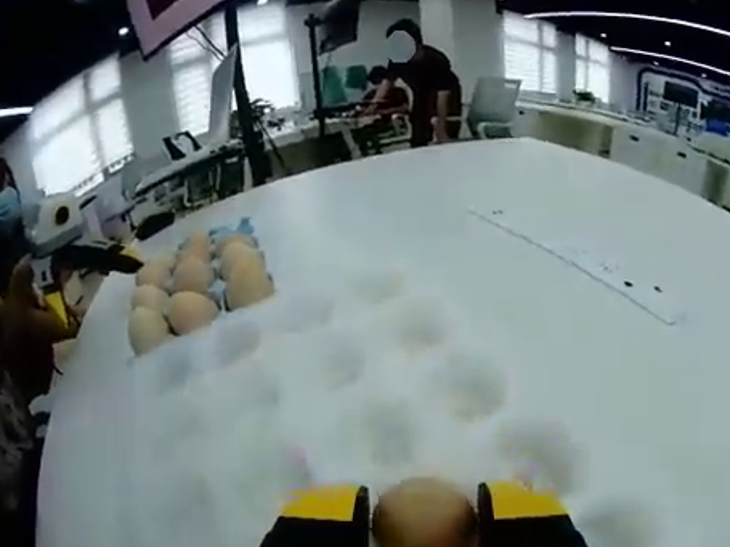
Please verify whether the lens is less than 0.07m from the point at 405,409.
No.

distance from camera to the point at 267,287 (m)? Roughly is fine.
~0.27m.

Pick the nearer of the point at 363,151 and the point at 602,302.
The point at 602,302.

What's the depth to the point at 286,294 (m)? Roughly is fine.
~0.27m.

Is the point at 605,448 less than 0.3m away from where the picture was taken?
Yes.

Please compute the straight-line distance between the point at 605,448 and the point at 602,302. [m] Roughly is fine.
~0.15m.

